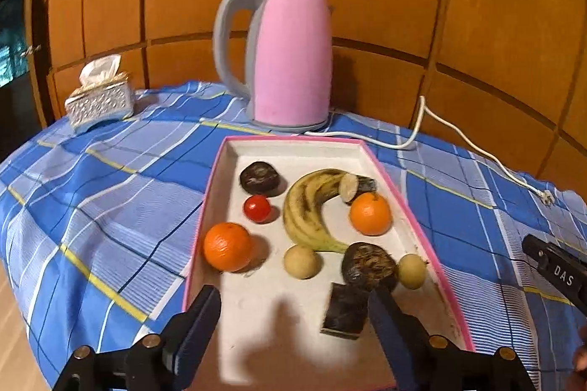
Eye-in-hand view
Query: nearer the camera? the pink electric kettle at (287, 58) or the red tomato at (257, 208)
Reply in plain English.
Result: Between the pink electric kettle at (287, 58) and the red tomato at (257, 208), the one that comes first in depth is the red tomato.
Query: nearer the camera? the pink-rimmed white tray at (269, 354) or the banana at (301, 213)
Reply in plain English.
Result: Between the pink-rimmed white tray at (269, 354) and the banana at (301, 213), the one that comes first in depth is the pink-rimmed white tray.
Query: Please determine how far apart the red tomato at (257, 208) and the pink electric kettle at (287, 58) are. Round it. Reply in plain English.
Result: From the red tomato at (257, 208) to the pink electric kettle at (287, 58) it is 24 cm.
